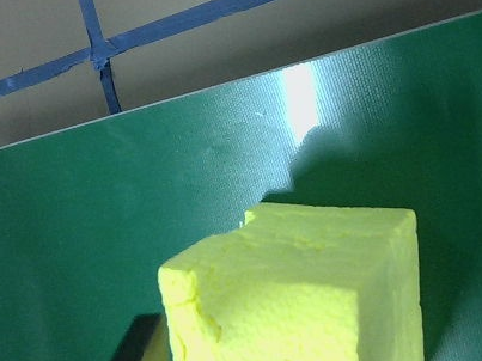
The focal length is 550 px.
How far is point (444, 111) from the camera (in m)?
0.17
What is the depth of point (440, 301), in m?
0.18
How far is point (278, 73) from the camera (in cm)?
18.8
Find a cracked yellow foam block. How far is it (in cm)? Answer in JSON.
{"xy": [293, 309], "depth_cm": 13.7}
